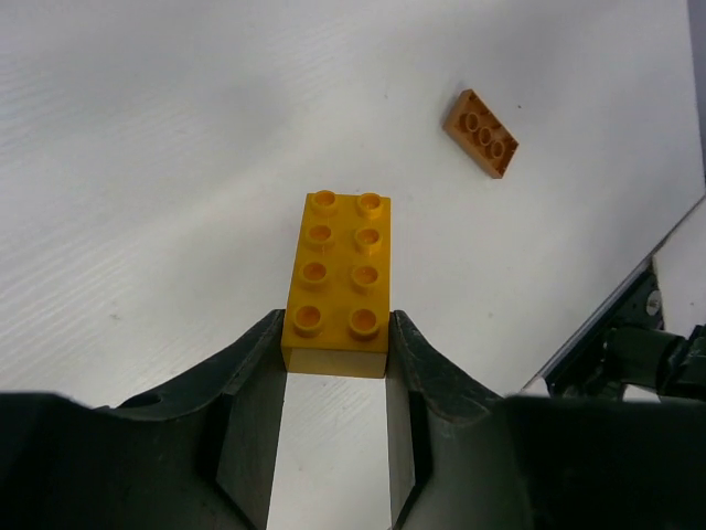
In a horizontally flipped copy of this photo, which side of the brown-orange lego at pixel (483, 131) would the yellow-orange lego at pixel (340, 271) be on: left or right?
right

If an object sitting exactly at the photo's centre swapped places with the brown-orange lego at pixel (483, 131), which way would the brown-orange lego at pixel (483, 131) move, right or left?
left

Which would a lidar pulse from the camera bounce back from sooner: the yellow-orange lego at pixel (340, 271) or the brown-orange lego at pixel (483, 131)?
the yellow-orange lego

